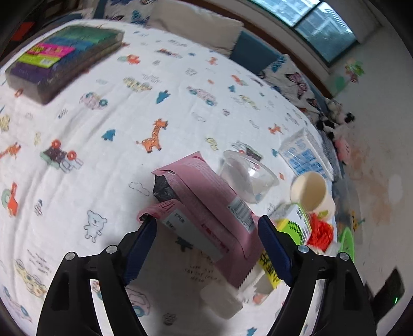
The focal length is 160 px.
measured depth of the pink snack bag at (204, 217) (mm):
113
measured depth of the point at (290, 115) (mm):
390
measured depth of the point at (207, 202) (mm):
122
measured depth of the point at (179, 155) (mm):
176
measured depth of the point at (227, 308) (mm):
99
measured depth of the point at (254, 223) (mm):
130
